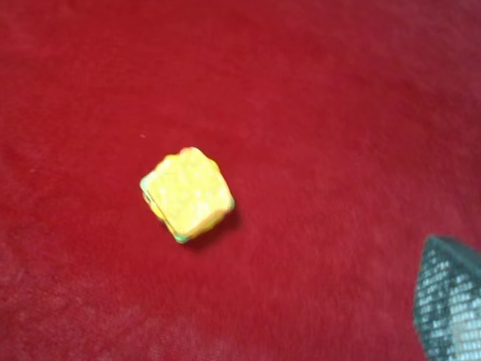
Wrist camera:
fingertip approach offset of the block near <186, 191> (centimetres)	25.6
